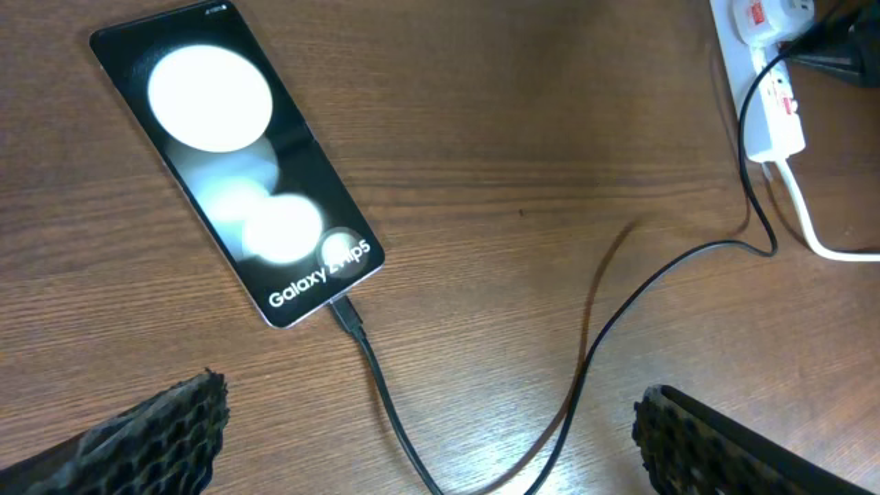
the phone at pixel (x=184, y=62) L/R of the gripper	Left.
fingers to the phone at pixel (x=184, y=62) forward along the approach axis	0.17 m.
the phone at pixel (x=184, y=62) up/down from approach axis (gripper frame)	Up: 0.06 m.
